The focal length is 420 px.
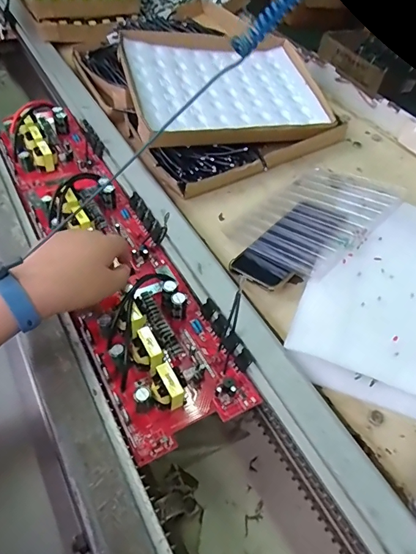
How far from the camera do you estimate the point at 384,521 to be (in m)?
0.33

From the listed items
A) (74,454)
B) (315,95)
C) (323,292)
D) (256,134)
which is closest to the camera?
(74,454)

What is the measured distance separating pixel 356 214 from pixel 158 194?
26.8 cm

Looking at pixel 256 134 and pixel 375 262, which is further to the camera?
pixel 256 134

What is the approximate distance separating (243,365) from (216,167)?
319mm

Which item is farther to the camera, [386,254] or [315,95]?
[315,95]

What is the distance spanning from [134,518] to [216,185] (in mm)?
442

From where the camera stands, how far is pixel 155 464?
452mm

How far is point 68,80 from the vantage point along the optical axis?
0.79 m

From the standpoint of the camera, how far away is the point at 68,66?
0.83m

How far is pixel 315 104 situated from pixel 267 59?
147mm

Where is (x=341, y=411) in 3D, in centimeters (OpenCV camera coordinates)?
(13.3, 13.4, 41.5)

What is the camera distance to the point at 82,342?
0.42 m

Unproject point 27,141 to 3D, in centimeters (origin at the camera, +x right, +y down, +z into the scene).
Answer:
(-26.6, -19.9, 61.3)

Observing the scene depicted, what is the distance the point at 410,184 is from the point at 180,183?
0.35 m

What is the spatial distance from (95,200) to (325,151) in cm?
37.7

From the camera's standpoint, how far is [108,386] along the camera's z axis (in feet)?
1.29

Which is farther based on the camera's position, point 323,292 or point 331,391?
point 323,292

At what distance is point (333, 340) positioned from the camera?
438mm

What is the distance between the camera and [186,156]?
613mm

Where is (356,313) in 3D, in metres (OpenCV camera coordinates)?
(0.160, 0.040, 0.451)

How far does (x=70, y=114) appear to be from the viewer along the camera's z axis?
691 mm

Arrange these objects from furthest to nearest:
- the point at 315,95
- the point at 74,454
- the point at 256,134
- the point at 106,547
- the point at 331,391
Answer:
the point at 315,95 → the point at 256,134 → the point at 331,391 → the point at 74,454 → the point at 106,547
